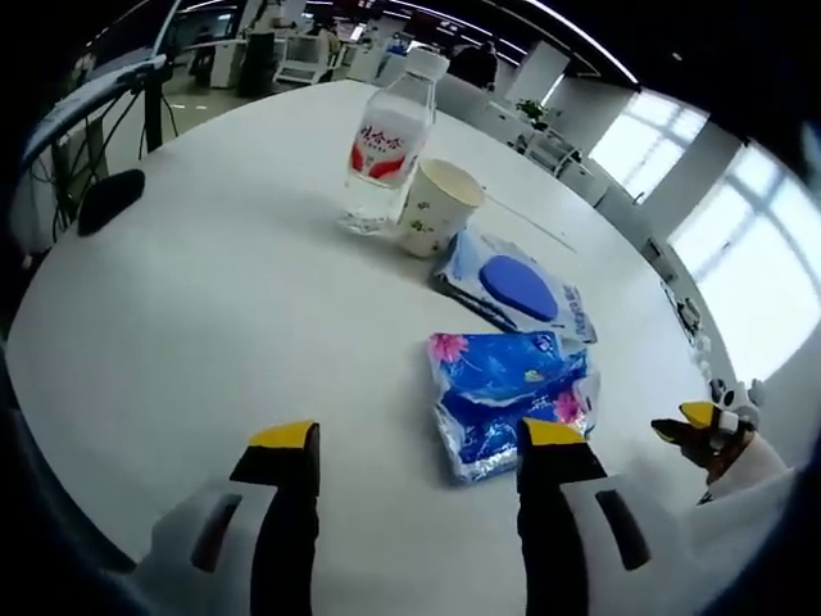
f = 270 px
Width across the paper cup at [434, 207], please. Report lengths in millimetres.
55 mm.
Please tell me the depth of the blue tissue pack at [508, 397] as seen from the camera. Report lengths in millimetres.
164 mm.
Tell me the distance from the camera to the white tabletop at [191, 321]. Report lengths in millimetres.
139 mm.
